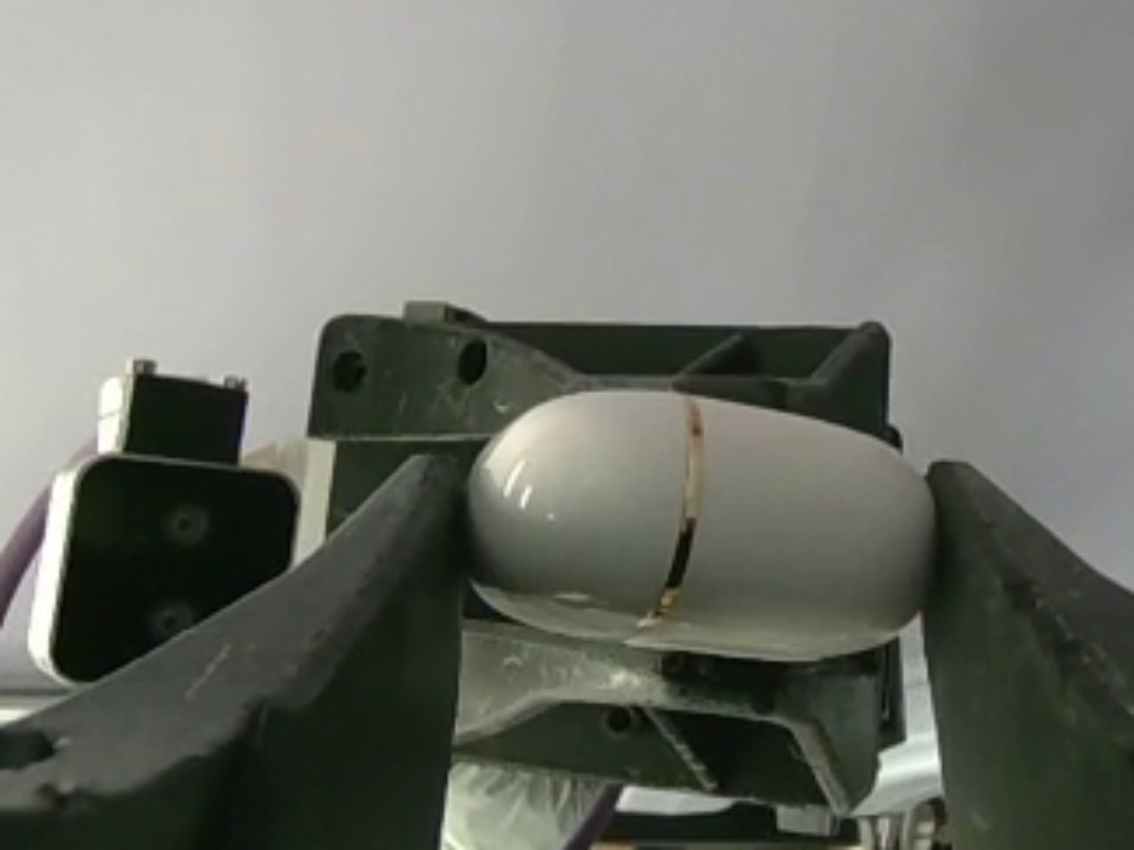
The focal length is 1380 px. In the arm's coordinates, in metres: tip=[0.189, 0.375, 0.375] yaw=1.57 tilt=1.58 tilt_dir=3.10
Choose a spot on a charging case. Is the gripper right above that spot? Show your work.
Charging case: at (694, 526)
Where the gripper would land: right of the image
Gap right in the image ≈ 0.022 m (as if seen from straight overhead; perspective puts the point's pixel left of the landing spot)
Gap up in the image ≈ -0.020 m
Image right, in the arm's axes = (cos(yaw), sin(yaw)) = (cos(1.57), sin(1.57)) = (0.001, 1.000)
Image up, in the arm's axes = (-sin(yaw), cos(yaw)) = (-1.000, 0.001)
Move = gap right × image right + gap up × image up = 0.022 × (0.001, 1.000) + (-0.020) × (-1.000, 0.001) = (0.020, 0.022) m
Target = tip + move = (0.189, 0.375) + (0.020, 0.022) = (0.209, 0.397) m
Length of the move = √(0.020² + 0.022²) = 0.030 m
Lined up (within 0.02 m)? 0.030 ≥ 0.02, so no
